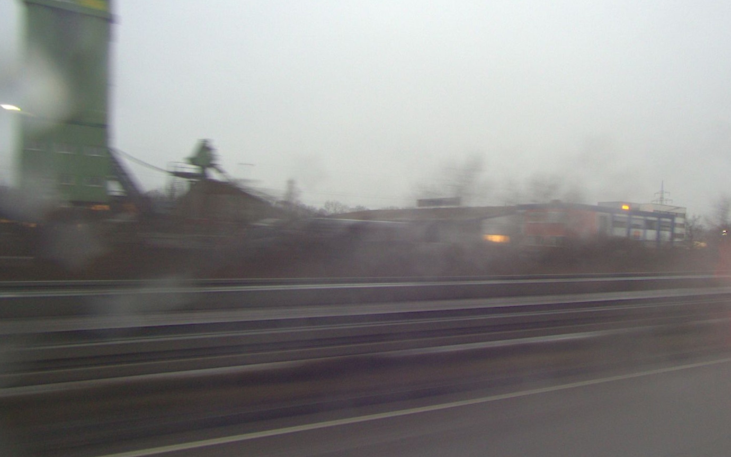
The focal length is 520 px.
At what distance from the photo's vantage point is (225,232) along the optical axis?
2550cm

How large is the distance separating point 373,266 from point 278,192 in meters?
6.79

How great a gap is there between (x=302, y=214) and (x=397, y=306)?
1994 centimetres

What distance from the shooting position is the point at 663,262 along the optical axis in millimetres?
31111

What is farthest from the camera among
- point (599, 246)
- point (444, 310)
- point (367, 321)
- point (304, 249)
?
point (599, 246)

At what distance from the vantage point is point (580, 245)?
34.4m

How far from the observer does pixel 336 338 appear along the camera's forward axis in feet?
18.9

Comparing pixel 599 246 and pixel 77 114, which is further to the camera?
pixel 77 114

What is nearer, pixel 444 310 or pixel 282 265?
pixel 444 310

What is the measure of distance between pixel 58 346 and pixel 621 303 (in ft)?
24.5

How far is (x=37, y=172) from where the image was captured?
54810 millimetres

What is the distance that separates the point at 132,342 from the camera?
201 inches

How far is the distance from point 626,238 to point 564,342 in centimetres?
3108

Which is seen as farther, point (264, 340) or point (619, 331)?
point (619, 331)

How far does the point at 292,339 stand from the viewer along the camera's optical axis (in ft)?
18.3

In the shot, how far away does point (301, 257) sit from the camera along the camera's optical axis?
20819 mm

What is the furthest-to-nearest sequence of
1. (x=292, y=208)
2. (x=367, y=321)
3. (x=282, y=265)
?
(x=292, y=208) → (x=282, y=265) → (x=367, y=321)

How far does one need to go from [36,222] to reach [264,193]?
9643 millimetres

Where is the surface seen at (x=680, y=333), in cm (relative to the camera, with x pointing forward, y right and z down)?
(820, 530, 169)

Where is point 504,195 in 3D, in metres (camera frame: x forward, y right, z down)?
(33.67, 9.15, -2.12)

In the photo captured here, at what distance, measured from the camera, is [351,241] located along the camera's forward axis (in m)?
21.9

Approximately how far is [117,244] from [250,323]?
48.7ft

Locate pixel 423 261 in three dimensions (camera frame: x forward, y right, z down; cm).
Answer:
(2268, 258, 138)
